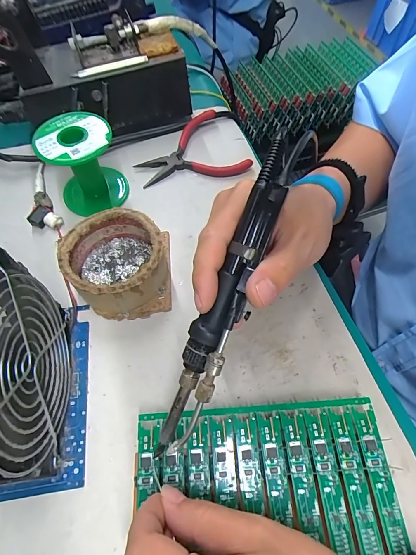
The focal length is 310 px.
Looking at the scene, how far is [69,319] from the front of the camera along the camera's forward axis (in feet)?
0.872

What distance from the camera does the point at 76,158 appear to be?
0.884 feet

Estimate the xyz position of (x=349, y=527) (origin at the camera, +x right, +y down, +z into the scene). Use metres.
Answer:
(0.087, 0.154, 0.192)

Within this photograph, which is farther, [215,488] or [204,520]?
[215,488]

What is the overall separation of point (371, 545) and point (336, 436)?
0.059m

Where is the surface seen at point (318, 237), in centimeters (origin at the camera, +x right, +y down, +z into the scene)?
(7.7, -2.8, 21.6)

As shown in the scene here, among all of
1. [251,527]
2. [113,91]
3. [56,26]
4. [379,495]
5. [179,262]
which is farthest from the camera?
[56,26]

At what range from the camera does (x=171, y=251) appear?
0.309 metres

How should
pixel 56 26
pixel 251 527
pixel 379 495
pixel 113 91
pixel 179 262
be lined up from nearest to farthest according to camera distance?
pixel 251 527 → pixel 379 495 → pixel 179 262 → pixel 113 91 → pixel 56 26

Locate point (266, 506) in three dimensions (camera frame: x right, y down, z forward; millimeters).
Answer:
(37, 145, 198)

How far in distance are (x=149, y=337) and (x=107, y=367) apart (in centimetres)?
4.1

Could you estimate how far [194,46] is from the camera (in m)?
0.449

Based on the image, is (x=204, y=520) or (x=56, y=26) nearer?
(x=204, y=520)

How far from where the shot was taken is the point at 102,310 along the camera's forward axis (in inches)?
10.72

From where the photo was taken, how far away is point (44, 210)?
317mm

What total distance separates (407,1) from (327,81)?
1569mm

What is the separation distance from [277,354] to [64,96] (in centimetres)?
33.4

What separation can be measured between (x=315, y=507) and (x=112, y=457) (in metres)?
0.140

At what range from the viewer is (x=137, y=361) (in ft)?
0.841

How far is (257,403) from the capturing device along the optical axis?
0.790 ft

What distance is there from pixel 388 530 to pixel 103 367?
0.222 meters

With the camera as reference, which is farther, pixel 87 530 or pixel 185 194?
pixel 185 194

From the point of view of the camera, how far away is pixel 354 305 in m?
0.434
